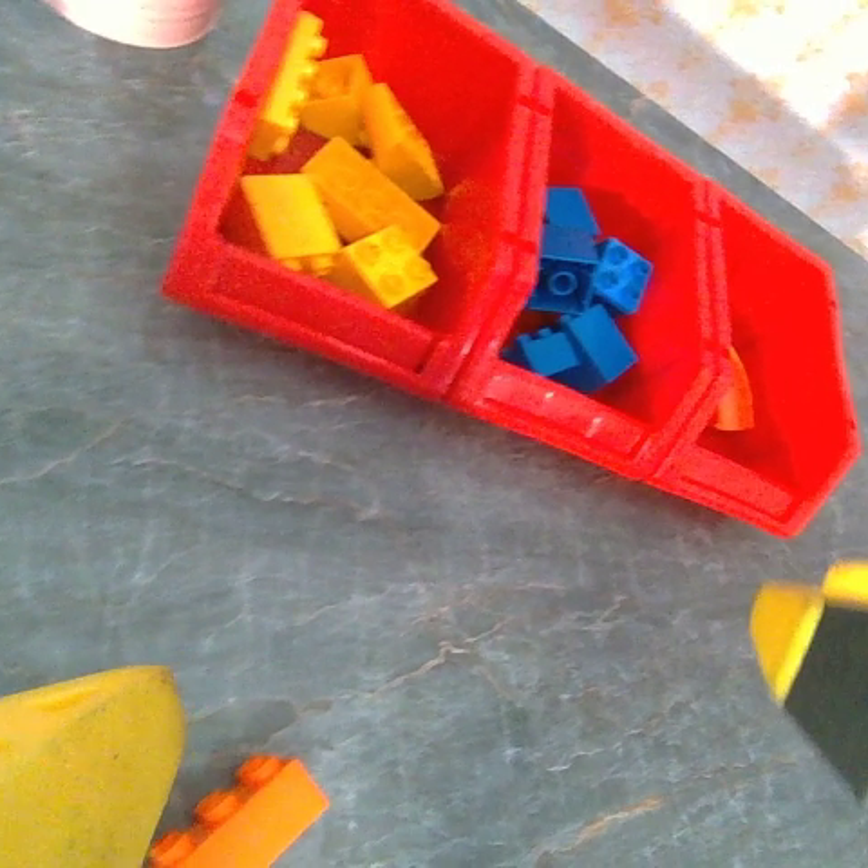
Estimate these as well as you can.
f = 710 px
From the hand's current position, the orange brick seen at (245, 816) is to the left.
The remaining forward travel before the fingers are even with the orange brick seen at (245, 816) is 74 mm.
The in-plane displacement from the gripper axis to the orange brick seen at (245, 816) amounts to 85 mm left and 128 mm down.
